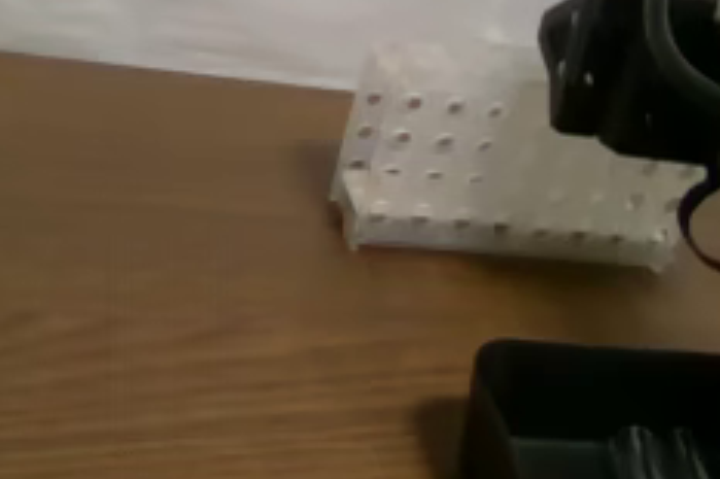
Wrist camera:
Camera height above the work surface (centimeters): 26.0
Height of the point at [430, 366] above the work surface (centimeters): 0.0
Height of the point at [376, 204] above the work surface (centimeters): 2.2
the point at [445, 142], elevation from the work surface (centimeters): 5.8
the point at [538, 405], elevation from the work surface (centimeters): 2.4
